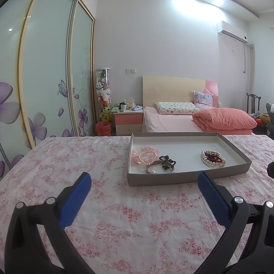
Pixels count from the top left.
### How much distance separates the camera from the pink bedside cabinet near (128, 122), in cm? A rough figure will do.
204

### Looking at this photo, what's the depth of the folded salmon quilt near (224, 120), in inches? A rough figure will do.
43

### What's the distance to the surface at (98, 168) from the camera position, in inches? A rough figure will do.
12

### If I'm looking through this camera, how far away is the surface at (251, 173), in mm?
245

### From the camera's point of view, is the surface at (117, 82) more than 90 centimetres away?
Yes

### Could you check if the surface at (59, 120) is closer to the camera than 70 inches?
Yes

